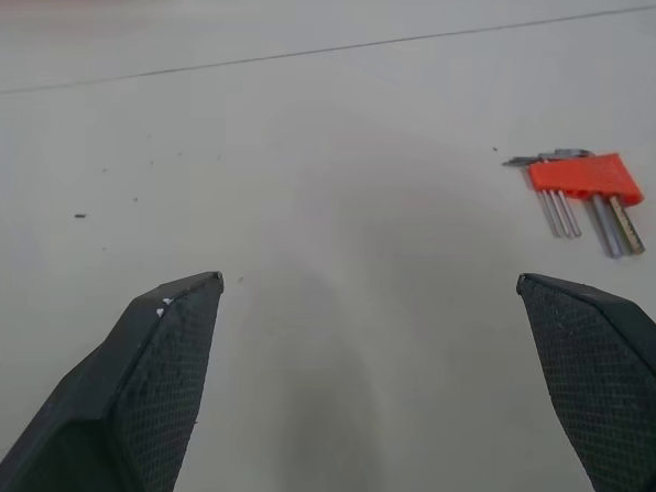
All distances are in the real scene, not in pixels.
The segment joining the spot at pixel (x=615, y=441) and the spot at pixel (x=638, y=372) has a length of 13 mm.
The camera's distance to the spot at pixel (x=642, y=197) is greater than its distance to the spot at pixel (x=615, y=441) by 135 mm.
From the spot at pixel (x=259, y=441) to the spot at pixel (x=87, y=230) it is 106 mm.
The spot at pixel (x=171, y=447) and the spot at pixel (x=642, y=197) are 226 mm apart.
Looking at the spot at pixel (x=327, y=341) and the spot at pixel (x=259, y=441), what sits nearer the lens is the spot at pixel (x=259, y=441).
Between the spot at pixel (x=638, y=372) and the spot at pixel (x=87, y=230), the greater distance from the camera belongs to the spot at pixel (x=87, y=230).
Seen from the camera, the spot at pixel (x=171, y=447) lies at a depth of 69 mm.
